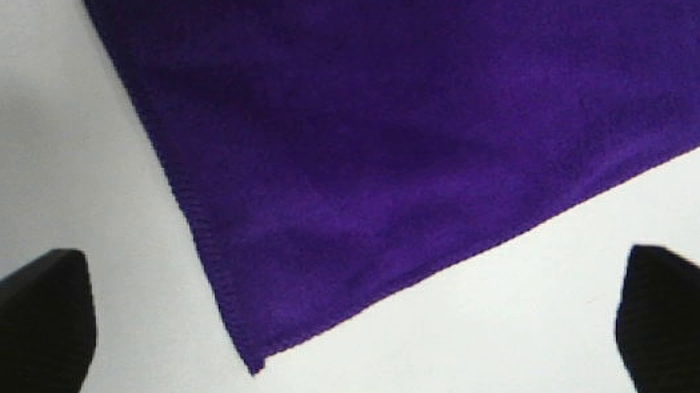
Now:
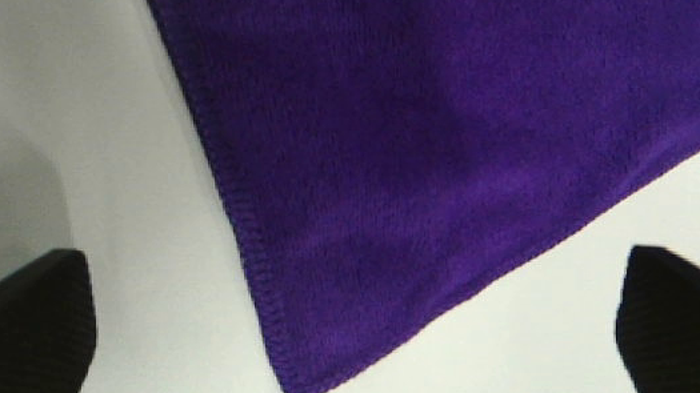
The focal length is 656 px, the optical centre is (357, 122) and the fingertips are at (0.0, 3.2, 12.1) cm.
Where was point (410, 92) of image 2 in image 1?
[341, 109]
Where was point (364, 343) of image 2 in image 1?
[308, 316]
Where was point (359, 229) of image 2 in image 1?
[298, 223]
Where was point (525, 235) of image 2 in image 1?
[468, 233]
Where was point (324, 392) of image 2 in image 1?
[273, 353]
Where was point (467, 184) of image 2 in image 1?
[402, 187]
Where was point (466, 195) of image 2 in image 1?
[402, 196]
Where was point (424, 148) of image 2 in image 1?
[356, 157]
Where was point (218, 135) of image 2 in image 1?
[165, 146]
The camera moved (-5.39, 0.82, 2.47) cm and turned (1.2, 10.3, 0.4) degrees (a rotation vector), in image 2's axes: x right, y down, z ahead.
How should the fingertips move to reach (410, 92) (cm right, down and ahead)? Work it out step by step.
Same point in image 1: (341, 109)
Lens distortion: small
Without the rotation = (341, 109) rotated by (-1.2, -10.3, -0.4) degrees = (221, 123)
Disparity in x = 221 - 410 = -189 px
Pixels from centre = 221 - 357 = -136 px
Depth = (focal length × move right - pixels from centre × move ahead) / disparity = (656 × (-5.39) - (-136) × 2.47) / (-189) = (-3535.84 - (-335.92)) / (-189) = -3199.92 / (-189) = 16.9 cm
Right of the camera = (x - centre x) × depth / focal length = (410 - 357) × 16.9 / 656 = 1.4 cm
Down from the camera = (y - centre y) × depth / focal length = (92 - 122) × 16.9 / 656 = -0.8 cm
From the fingertips = (right, down, depth) - fingertips = (1.4, -0.8, 16.9) - (0.0, 3.2, 12.1) = (1.4, -4.0, 4.8) cm
Between the fingers? no
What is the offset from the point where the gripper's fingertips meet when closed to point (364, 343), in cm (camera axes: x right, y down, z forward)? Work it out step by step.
Same point in image 1: (308, 316)
Lens distortion: small
Without the rotation = (308, 316) rotated by (-1.2, -10.3, -0.4) degrees = (187, 338)
Disparity in x = 187 - 364 = -177 px
Pixels from centre = 187 - 357 = -170 px
Depth = (focal length × move right - pixels from centre × move ahead) / disparity = (656 × (-5.39) - (-170) × 2.47) / (-177) = (-3535.84 - (-419.9)) / (-177) = -3115.94 / (-177) = 17.6 cm
Right of the camera = (x - centre x) × depth / focal length = (364 - 357) × 17.6 / 656 = 0.2 cm
Down from the camera = (y - centre y) × depth / focal length = (343 - 122) × 17.6 / 656 = 5.9 cm
From the fingertips = (right, down, depth) - fingertips = (0.2, 5.9, 17.6) - (0.0, 3.2, 12.1) = (0.2, 2.7, 5.5) cm
Between the fingers? no
